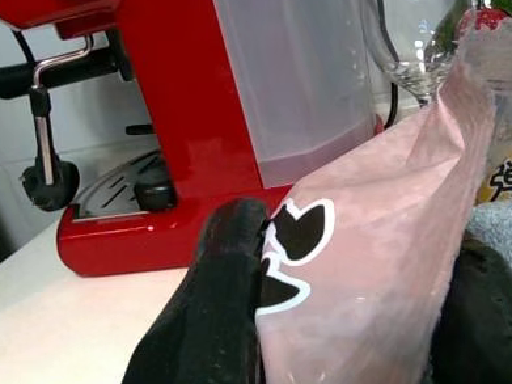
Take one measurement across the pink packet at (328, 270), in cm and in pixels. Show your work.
Physical size ≈ 2.5 cm
Edge pixels: (265, 251), (441, 305)
Size in the image = √((441 - 265)² + (305 - 251)²) = 184 px
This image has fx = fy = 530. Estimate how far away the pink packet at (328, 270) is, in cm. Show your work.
Distance from the camera = focal length · physical size / size in the image = 530 · 2.5 / 184 = 7.2 cm
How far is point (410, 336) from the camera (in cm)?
6.3
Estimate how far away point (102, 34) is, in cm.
44.5
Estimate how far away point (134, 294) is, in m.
0.364
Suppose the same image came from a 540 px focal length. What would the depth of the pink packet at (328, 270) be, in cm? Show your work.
Distance from the camera = focal length · physical size / size in the image = 540 · 2.5 / 184 = 7.3 cm
